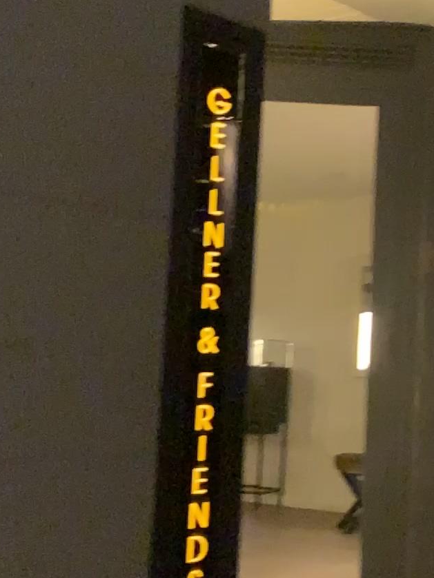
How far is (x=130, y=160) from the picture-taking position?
2.28 meters

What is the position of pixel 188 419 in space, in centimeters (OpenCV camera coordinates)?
(-6, 28, 237)

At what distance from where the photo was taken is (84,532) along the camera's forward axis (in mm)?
2201

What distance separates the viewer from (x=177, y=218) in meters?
2.37

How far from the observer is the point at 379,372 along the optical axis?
402 centimetres

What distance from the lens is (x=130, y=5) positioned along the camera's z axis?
228cm

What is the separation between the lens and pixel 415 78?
13.5ft

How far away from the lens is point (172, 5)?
2.36m

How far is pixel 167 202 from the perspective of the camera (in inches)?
92.5

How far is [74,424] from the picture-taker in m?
2.18
